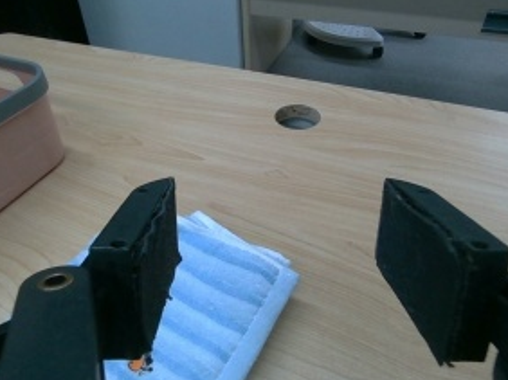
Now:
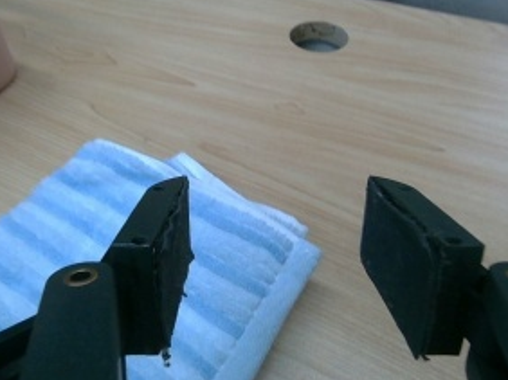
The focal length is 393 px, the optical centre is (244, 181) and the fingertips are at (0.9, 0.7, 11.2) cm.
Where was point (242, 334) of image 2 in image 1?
[246, 331]
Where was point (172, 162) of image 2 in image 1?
[189, 218]
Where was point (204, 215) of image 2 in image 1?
[216, 253]
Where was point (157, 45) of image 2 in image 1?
[172, 128]
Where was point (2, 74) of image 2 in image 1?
[56, 156]
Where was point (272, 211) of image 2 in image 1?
[265, 250]
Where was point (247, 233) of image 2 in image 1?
[247, 264]
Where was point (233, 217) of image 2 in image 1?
[237, 253]
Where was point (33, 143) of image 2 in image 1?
[82, 207]
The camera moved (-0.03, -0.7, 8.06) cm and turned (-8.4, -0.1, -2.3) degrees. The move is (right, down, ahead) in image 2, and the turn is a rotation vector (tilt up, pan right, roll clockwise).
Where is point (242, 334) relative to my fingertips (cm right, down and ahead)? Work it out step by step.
In image 1: (246, 331)
Lens distortion: small
Without the rotation = (246, 331) rotated by (8.4, 0.1, 2.3) degrees = (242, 268)
Shift in y = 268 - 334 = -66 px
Pixels from centre = 268 - 181 = 87 px
Depth = (focal length * move down - pixels from centre * move ahead) / shift = (393 * (-0.7) - 87 * 8.06) / (-66) = (-275.1 - 701.22) / (-66) = -976.32 / (-66) = 14.8 cm
Right of the camera = (x - centre x) * depth / focal length = (242 - 244) * 14.8 / 393 = -0.1 cm
Down from the camera = (y - centre y) * depth / focal length = (334 - 181) * 14.8 / 393 = 5.8 cm
From the fingertips = (right, down, depth) - fingertips = (-0.1, 5.8, 14.8) - (0.9, 0.7, 11.2) = (-1.0, 5.1, 3.6) cm
Would closing now pinch that exact spot? no
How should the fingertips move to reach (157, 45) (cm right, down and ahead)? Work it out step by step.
In image 1: (172, 128)
Lens distortion: small
Without the rotation = (172, 128) rotated by (8.4, 0.1, 2.3) degrees = (174, 65)
Shift in y = 65 - 45 = 20 px
Pixels from centre = 65 - 181 = -116 px
Depth = (focal length * move down - pixels from centre * move ahead) / shift = (393 * (-0.7) - (-116) * 8.06) / 20 = (-275.1 - (-934.96)) / 20 = 659.86 / 20 = 33.0 cm
Right of the camera = (x - centre x) * depth / focal length = (157 - 244) * 33.0 / 393 = -7.3 cm
Down from the camera = (y - centre y) * depth / focal length = (45 - 181) * 33.0 / 393 = -11.4 cm
From the fingertips = (right, down, depth) - fingertips = (-7.3, -11.4, 33.0) - (0.9, 0.7, 11.2) = (-8.2, -12.1, 21.8) cm
Would closing now pinch that exact spot? no
